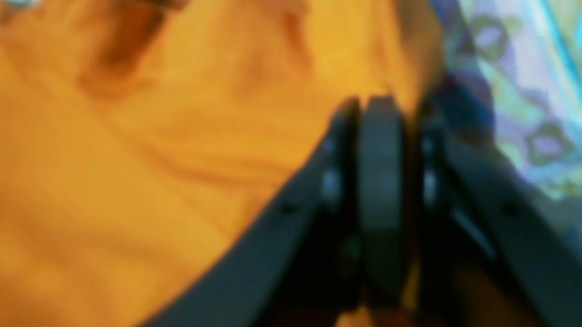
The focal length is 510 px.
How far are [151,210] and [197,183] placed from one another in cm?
1.7

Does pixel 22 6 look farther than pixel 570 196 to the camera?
Yes

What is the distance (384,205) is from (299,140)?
0.178 ft

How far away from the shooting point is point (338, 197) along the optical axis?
8.9 centimetres

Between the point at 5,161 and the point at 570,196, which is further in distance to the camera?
the point at 5,161

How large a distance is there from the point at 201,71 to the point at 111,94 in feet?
0.101

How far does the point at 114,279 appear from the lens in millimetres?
164

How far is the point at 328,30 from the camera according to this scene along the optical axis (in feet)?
0.449

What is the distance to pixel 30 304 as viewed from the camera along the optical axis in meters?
0.175

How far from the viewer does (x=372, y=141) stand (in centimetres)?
9.4

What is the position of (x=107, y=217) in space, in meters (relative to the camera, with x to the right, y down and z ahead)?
(-0.052, 0.016, 0.165)

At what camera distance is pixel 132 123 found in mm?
158

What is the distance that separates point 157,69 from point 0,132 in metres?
0.059

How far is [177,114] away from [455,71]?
3.07 inches

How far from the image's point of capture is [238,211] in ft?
0.490

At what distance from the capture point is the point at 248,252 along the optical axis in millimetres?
78

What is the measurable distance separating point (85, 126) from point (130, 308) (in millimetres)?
55

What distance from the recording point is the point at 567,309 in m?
0.058

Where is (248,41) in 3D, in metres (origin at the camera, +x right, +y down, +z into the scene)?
(-0.010, -0.032, 0.141)

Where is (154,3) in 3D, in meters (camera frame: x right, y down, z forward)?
(-0.037, -0.045, 0.156)
